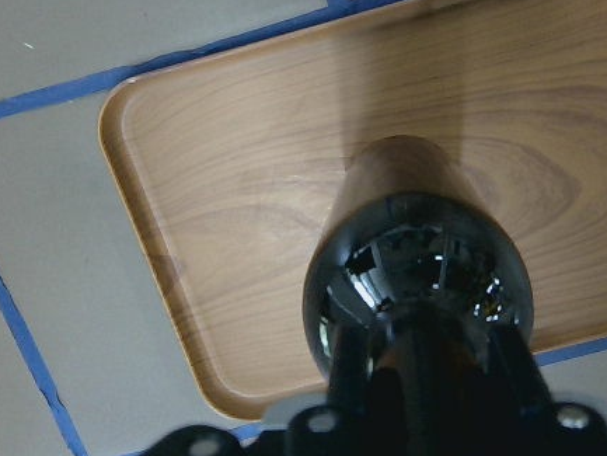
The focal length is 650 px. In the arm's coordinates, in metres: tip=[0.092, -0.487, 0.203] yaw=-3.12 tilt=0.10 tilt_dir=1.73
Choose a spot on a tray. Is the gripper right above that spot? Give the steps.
Tray: pixel (557, 117)
Going straight down, the gripper lands at: (395, 154)
Error right in the picture ≈ 0.091 m
Error up in the picture ≈ 0.020 m
Picture right, in the arm's axes = (cos(yaw), sin(yaw)) = (cos(-3.12), sin(-3.12)) = (-1.000, -0.022)
Picture up, in the arm's axes = (-sin(yaw), cos(yaw)) = (0.022, -1.000)
Move = error right · picture right + error up · picture up = 0.091 · (-1.000, -0.022) + 0.020 · (0.022, -1.000) = (-0.091, -0.022) m
Goal = tip + move = (0.092, -0.487) + (-0.091, -0.022) = (0.001, -0.509) m
Distance to move = √((-0.091)² + (-0.022)²) = 0.094 m
Lined up (within 0.02 m)? 0.094 ≥ 0.02, so no
